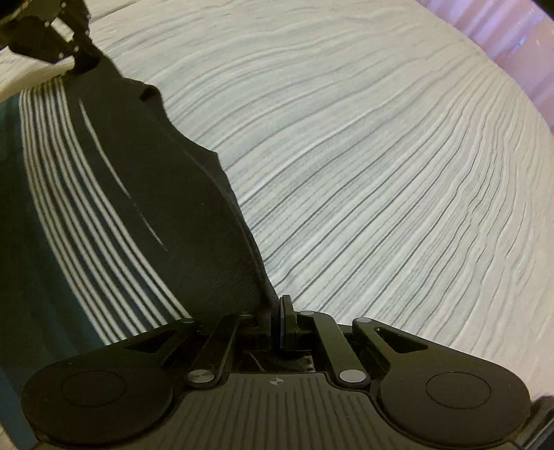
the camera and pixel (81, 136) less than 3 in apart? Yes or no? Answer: No.
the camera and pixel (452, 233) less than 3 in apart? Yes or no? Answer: No.
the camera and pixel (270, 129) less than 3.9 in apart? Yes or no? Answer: No.
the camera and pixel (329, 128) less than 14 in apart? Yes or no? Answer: Yes.
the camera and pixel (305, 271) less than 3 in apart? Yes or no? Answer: No.
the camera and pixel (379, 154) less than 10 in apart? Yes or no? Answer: Yes.
